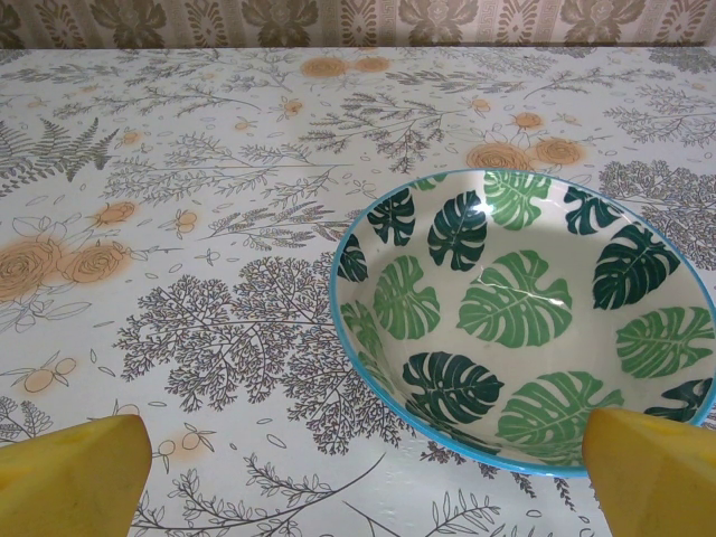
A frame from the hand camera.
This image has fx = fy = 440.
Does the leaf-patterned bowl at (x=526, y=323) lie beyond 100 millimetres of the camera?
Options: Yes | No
Yes
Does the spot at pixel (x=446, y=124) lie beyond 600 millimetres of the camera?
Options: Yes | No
No
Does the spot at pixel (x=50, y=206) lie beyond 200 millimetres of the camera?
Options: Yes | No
Yes
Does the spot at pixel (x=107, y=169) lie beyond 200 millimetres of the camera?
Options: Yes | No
Yes
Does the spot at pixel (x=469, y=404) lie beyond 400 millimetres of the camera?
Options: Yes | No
No
